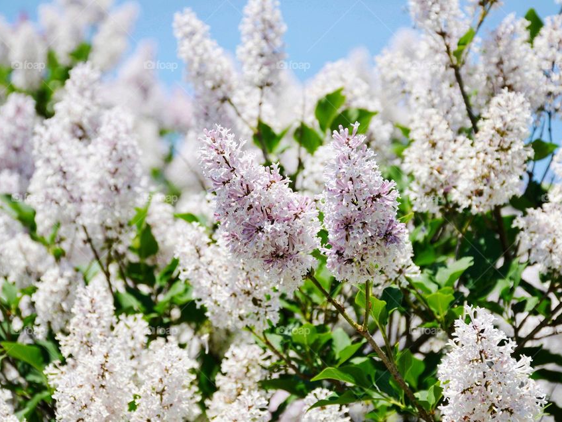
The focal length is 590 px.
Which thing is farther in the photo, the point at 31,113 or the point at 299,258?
the point at 31,113

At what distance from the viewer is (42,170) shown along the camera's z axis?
2.78m

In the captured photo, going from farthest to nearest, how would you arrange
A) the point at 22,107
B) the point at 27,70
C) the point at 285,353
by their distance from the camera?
the point at 27,70 > the point at 22,107 > the point at 285,353

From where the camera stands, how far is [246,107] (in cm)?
313

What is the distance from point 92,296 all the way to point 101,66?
374 cm

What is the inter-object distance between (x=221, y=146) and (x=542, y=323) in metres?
1.31

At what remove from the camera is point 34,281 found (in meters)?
3.29

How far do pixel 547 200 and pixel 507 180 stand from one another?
0.83 meters

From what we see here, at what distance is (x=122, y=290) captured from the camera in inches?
129

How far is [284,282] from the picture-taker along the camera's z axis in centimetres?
146

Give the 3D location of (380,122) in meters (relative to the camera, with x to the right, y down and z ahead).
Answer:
(0.54, -0.49, 3.23)

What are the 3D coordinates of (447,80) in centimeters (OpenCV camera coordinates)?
(79, -62, 279)

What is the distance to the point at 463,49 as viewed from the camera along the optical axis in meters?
2.61

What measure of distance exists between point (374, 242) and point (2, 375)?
2.35 meters

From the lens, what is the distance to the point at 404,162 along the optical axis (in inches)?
108

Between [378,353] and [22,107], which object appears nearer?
[378,353]

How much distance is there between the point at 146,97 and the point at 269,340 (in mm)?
4088

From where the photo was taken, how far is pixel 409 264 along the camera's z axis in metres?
1.99

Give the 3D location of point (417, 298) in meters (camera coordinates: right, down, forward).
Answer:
(0.52, 0.33, 2.22)

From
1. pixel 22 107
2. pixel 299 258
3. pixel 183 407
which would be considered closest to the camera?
pixel 299 258

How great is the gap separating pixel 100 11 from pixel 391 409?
592 cm

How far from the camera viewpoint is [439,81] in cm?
280

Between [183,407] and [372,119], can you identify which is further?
[372,119]
